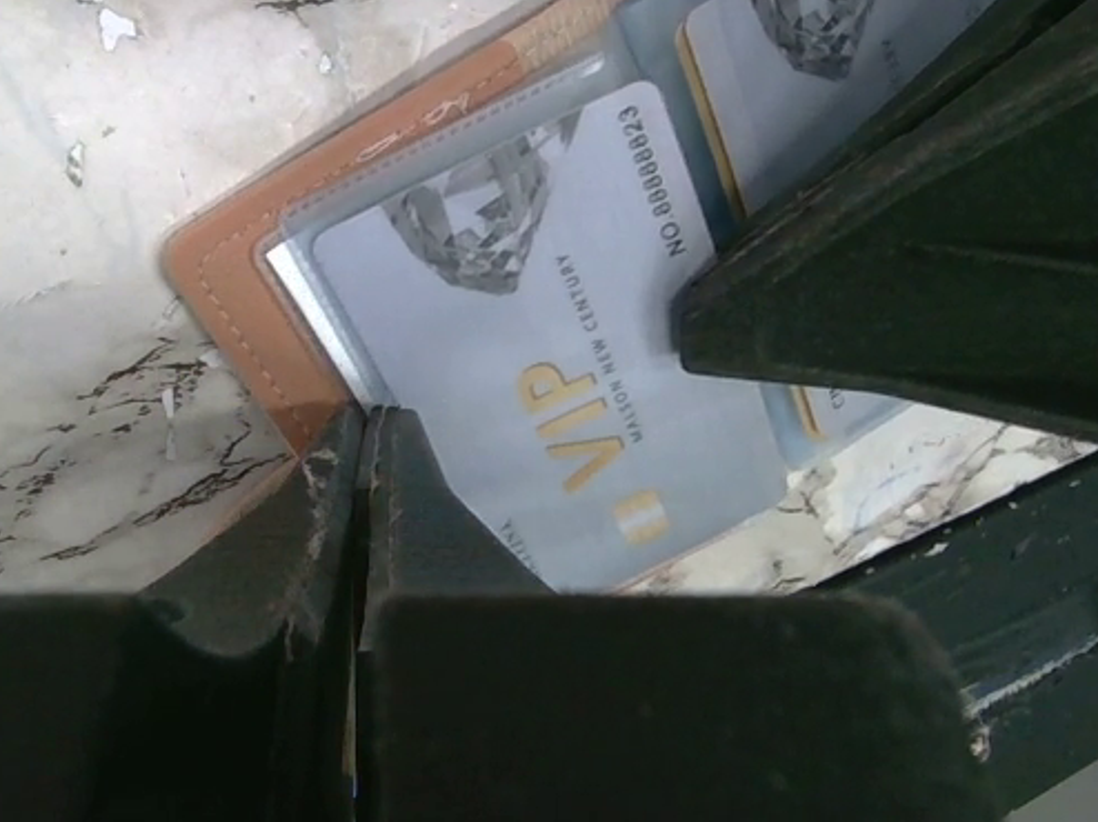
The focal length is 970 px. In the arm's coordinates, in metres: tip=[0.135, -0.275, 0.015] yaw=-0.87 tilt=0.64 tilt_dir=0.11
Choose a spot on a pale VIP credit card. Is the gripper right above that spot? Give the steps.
Pale VIP credit card: pixel (505, 274)
Going straight down, the gripper lands at: (359, 410)
Gap right in the image ≈ 0.022 m
Gap up in the image ≈ 0.022 m
Image right, in the arm's axes = (cos(yaw), sin(yaw)) = (cos(-0.87), sin(-0.87)) = (0.645, -0.764)
Image up, in the arm's axes = (-sin(yaw), cos(yaw)) = (0.764, 0.645)
Move = gap right * image right + gap up * image up = 0.022 * (0.645, -0.764) + 0.022 * (0.764, 0.645) = (0.031, -0.003) m
New position = tip + move = (0.135, -0.275) + (0.031, -0.003) = (0.166, -0.278) m
Length of the move = sqrt(0.031^2 + (-0.003)^2) = 0.031 m
Lined up (within 0.02 m)? 0.031 >= 0.02, so no
